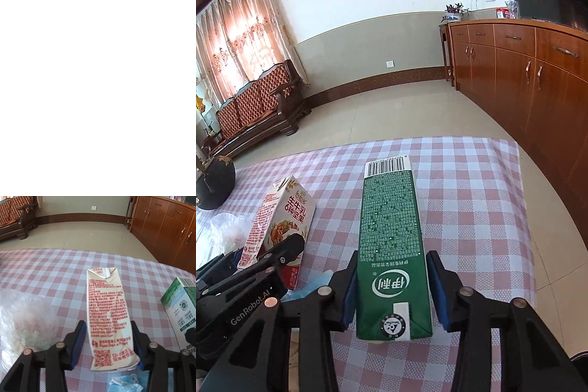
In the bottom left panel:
Query: Which one is less deep in the scene, the table @ column 53, row 270 or the blue face mask @ column 123, row 389?
Options: the table | the blue face mask
Result: the blue face mask
Query: Looking at this photo, what's the depth of the point at column 34, row 248?
Options: 1669 mm | 1174 mm | 2373 mm
Result: 1174 mm
Query: For this image, determine the depth of the point at column 155, row 290.
Options: 395 mm | 1795 mm | 185 mm | 842 mm
Result: 185 mm
Query: Which is further into the scene, the point at column 145, row 328 or the point at column 91, row 243?
Options: the point at column 145, row 328 | the point at column 91, row 243
Result: the point at column 91, row 243
Query: Could you figure out which of the point at column 125, row 249 and the point at column 73, row 203 is farther away?
Options: the point at column 73, row 203 | the point at column 125, row 249
Result: the point at column 73, row 203
Query: Let me know the depth of the point at column 94, row 338.
Options: 51 mm | 87 mm | 147 mm
Result: 87 mm
Query: For the log: distance between the table @ column 53, row 270 and the point at column 155, row 290?
Options: 194 mm | 298 mm
Result: 194 mm
